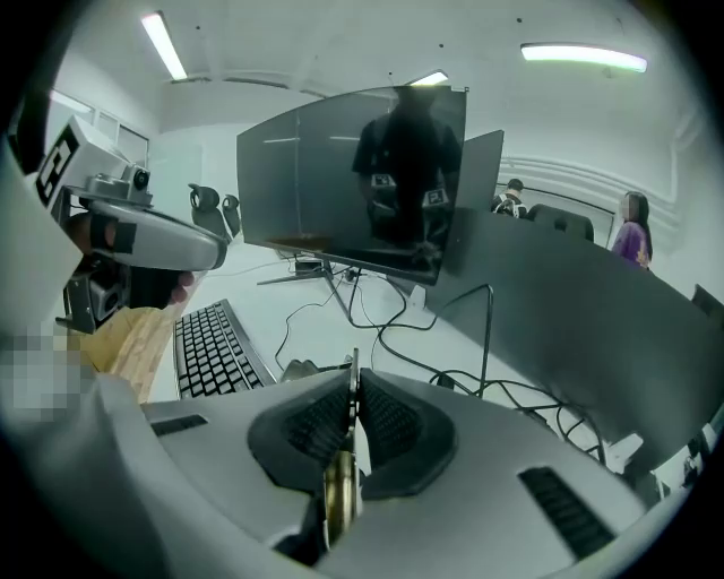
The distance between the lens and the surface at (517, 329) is 22.9 centimetres.
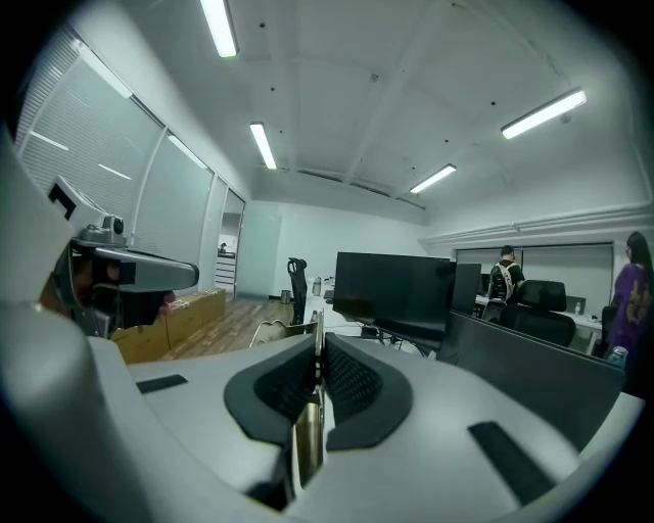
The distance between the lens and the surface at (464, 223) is 296.2 centimetres.
